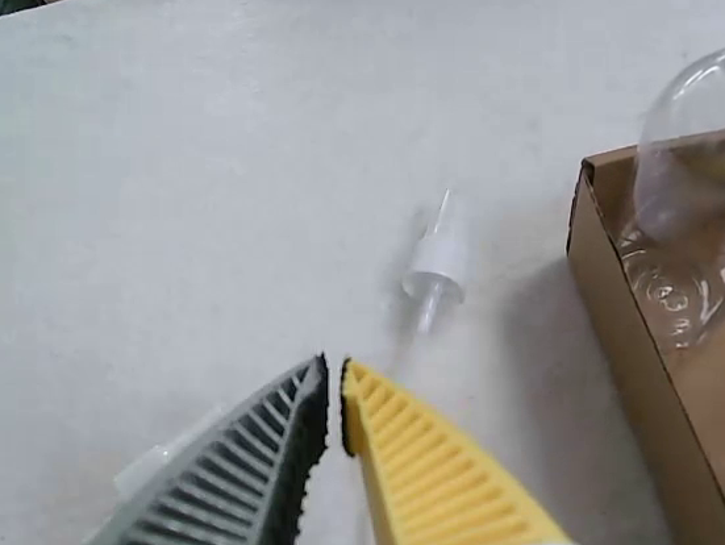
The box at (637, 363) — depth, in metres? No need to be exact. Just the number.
0.17

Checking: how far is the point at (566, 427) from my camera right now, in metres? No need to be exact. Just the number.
0.19

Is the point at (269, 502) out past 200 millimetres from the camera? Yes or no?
No.

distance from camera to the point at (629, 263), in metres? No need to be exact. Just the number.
0.22

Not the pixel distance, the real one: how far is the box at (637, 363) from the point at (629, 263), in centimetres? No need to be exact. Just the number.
6

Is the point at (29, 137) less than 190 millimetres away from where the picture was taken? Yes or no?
No.

